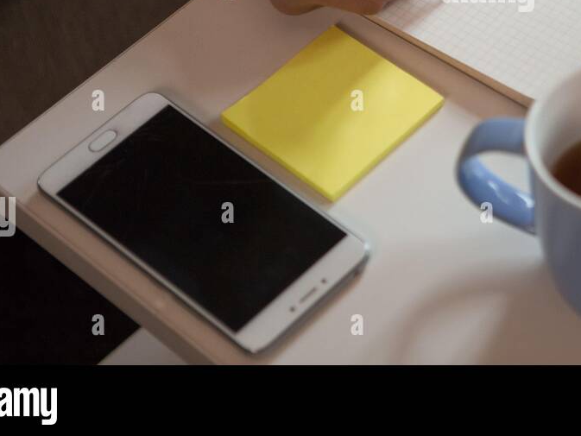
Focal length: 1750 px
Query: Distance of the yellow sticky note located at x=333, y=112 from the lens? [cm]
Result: About 81.7cm from the camera.
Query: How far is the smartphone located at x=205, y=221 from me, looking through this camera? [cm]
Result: Its depth is about 77.8cm.
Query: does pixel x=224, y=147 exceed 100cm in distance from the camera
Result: no
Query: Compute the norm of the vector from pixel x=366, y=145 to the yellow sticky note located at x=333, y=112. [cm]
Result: Just about 2.5cm.
